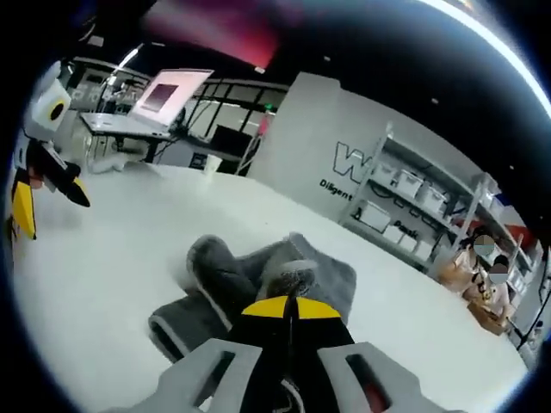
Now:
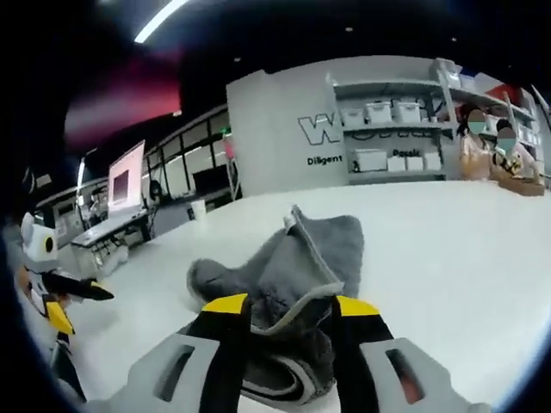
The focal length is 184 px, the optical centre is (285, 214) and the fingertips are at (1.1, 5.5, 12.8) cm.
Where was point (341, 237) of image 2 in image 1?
[339, 283]
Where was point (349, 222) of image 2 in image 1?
[350, 274]
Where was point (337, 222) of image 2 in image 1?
[339, 267]
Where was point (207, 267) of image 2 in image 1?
[221, 251]
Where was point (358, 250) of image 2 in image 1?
[348, 303]
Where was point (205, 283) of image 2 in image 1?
[215, 270]
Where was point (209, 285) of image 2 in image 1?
[220, 275]
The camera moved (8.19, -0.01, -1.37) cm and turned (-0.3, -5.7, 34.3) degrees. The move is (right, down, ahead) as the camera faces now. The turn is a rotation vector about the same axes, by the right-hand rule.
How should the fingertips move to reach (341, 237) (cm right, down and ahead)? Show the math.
Same point in image 1: (339, 283)
Lens distortion: too large to triangulate
Estimated depth ≈ 30.7 cm
Right of the camera ≈ 9.6 cm
Down from the camera ≈ 3.9 cm
From the fingertips = (right, down, depth) - fingertips = (9.6, 3.9, 30.7) - (1.1, 5.5, 12.8) = (8.5, -1.6, 17.9) cm
Is that point where the fingertips would close? no
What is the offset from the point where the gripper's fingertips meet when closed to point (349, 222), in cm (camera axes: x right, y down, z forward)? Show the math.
Same point in image 1: (350, 274)
Lens distortion: too large to triangulate
Estimated depth ≈ 34.2 cm
Right of the camera ≈ 12.5 cm
Down from the camera ≈ 1.5 cm
From the fingertips = (right, down, depth) - fingertips = (12.5, 1.5, 34.2) - (1.1, 5.5, 12.8) = (11.4, -4.0, 21.4) cm
Is that point where the fingertips would close? no
